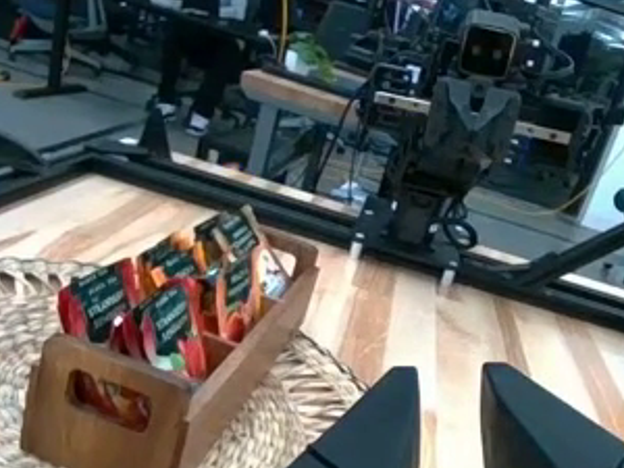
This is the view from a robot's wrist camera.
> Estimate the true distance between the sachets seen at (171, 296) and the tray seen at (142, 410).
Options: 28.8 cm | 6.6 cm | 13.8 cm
6.6 cm
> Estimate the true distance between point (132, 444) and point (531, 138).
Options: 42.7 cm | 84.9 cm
42.7 cm
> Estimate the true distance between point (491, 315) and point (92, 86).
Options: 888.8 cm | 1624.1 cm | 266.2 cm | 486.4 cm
486.4 cm
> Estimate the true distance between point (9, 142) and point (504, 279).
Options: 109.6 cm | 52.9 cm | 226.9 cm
52.9 cm
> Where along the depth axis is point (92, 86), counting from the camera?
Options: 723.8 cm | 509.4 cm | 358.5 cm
509.4 cm
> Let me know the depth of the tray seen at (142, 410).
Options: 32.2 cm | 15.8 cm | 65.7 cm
32.2 cm
